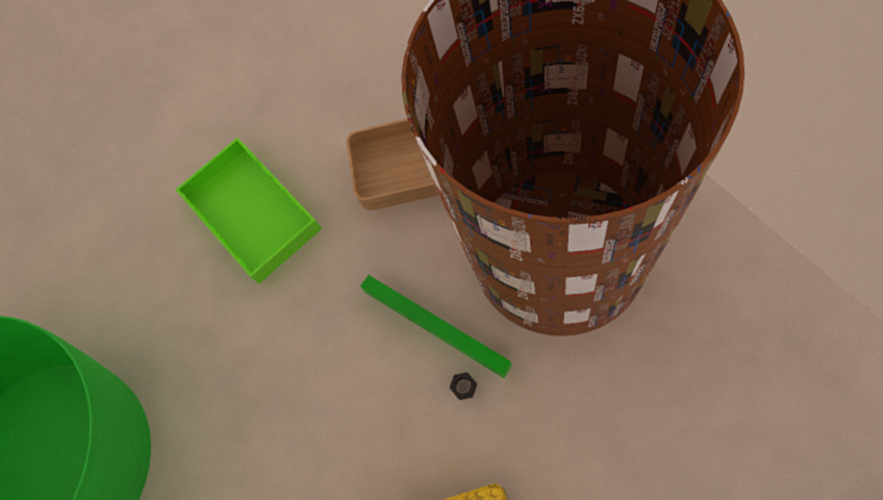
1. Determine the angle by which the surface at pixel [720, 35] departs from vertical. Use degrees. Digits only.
2
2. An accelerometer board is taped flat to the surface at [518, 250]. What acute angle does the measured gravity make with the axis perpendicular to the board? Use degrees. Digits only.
88
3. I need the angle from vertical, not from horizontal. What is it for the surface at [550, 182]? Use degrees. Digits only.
90
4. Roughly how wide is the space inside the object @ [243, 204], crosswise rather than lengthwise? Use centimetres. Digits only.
4.6
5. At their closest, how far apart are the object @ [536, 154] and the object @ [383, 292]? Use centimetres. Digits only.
2.0
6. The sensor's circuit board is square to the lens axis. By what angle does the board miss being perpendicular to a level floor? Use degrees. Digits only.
69
